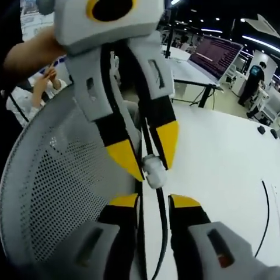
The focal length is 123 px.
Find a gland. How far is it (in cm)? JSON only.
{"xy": [154, 170], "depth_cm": 10.1}
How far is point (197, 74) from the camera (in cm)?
50.5
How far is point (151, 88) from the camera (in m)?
0.088
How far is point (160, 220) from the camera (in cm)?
23.1
